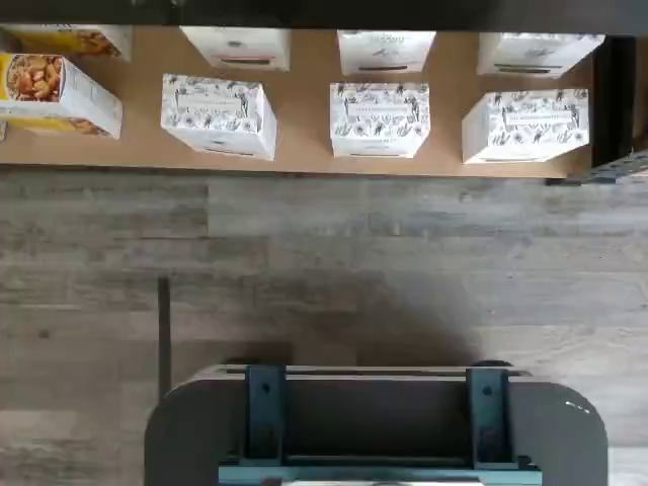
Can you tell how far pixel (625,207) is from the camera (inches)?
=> 38.9
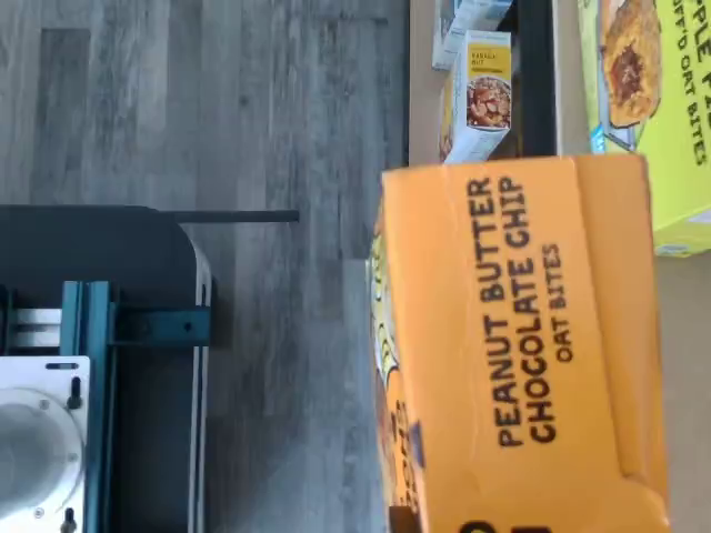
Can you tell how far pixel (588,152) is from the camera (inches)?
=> 14.3
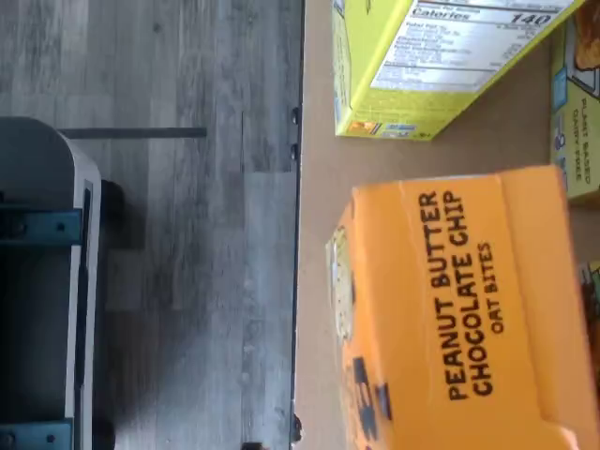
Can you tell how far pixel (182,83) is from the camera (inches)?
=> 40.9
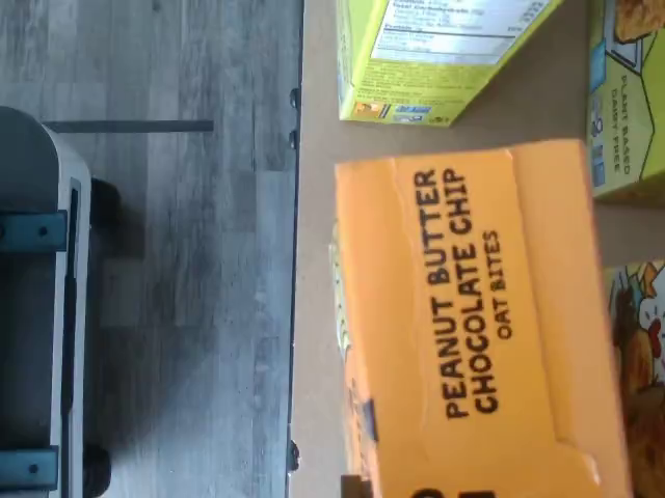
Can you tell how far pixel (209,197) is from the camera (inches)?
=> 39.4
